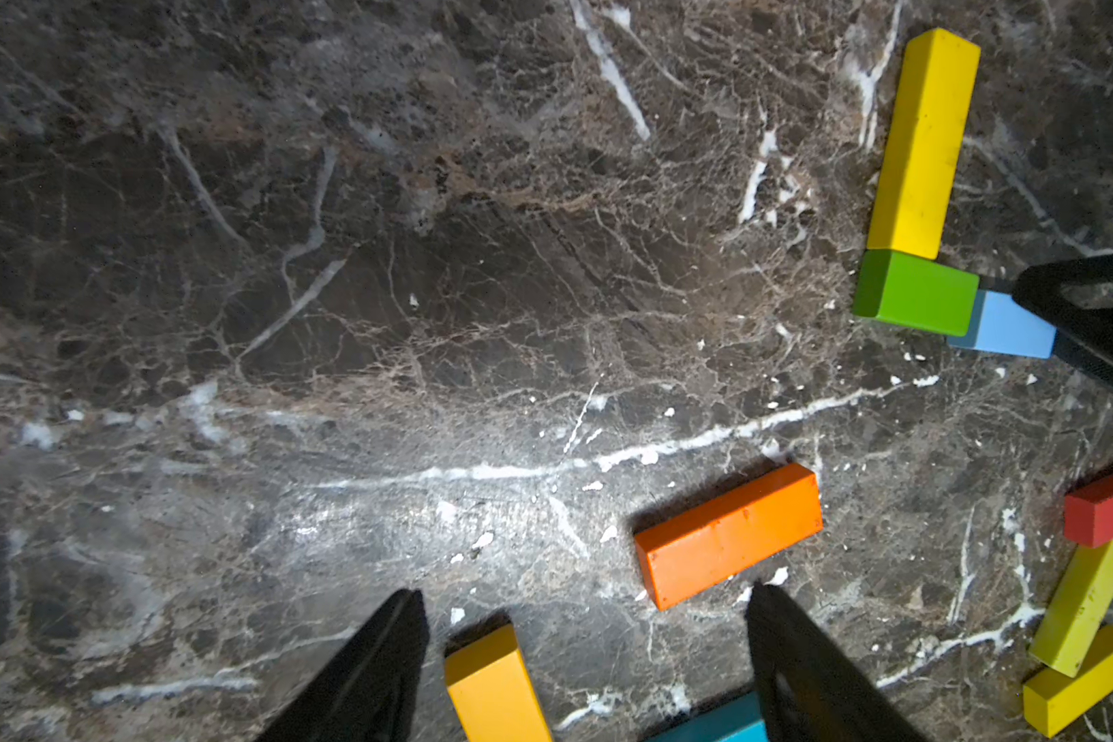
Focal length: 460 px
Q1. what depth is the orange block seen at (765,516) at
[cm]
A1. It's roughly 20.8 centimeters from the lens.

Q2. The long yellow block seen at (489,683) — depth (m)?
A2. Its depth is about 0.178 meters.

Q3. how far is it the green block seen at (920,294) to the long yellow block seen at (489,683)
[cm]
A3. 24.6 centimeters or so.

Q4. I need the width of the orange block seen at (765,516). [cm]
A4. About 3.3 centimeters, judging by the image.

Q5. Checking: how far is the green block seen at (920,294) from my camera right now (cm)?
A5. Looks like 21.5 centimeters.

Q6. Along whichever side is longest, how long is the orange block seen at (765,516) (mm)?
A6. Maybe 91 millimeters.

